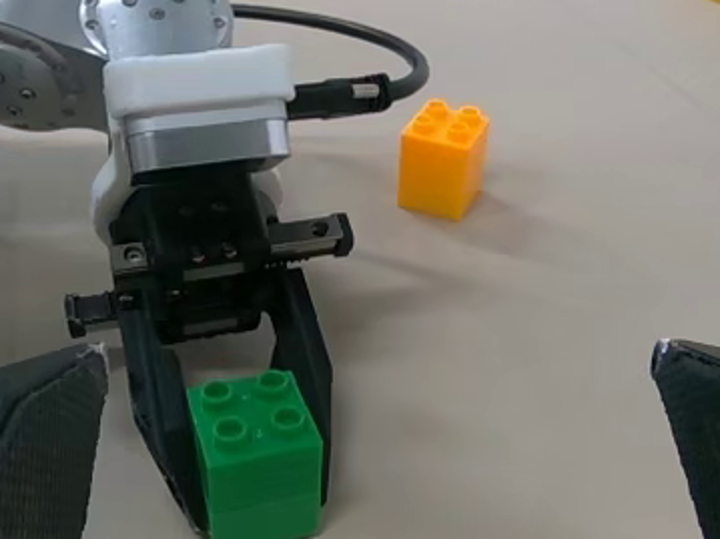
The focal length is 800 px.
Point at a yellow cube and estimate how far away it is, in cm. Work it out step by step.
Pixel: (444, 141)
Edges: (433, 214), (449, 109)
Apparent span = sqrt((449 - 433)^2 + (214 - 109)^2) = 106 px
True span ≈ 4.5 cm
Depth = focal length * true span / apparent span = 800 * 4.5 / 106 = 34.0 cm
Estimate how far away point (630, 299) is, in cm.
30.1
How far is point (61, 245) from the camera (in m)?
0.332
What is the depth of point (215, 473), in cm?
19.2
